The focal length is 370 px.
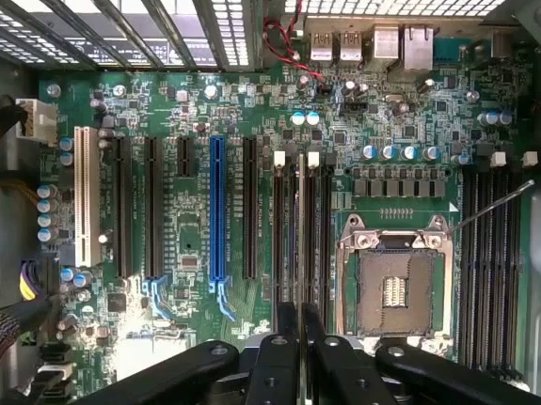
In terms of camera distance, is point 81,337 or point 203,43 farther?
point 81,337

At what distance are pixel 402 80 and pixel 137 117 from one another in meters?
0.17

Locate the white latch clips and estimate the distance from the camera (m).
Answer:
(279,159), 0.223 m

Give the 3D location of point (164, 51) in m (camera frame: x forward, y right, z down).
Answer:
(0.209, -0.060, -0.086)

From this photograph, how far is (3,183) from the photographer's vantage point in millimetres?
211

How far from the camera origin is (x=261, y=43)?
0.20 meters

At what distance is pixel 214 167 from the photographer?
0.759 feet

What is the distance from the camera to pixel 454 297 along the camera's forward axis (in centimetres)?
24.7

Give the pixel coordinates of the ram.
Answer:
[301,234]

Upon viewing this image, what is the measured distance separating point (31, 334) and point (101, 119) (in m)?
0.14

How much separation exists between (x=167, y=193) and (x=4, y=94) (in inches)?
4.33

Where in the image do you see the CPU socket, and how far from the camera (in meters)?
(398,275), 0.243 meters

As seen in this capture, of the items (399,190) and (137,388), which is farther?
(399,190)

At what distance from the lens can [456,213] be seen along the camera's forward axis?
244mm

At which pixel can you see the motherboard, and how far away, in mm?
[186,243], 242 mm

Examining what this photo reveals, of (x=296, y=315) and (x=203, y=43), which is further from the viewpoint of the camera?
(x=203, y=43)

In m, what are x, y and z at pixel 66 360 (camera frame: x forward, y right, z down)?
(0.238, -0.132, 0.103)

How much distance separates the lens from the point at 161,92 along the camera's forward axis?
237mm

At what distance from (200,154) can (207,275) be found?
7.9cm

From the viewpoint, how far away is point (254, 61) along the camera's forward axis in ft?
0.72

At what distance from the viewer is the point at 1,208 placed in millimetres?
212
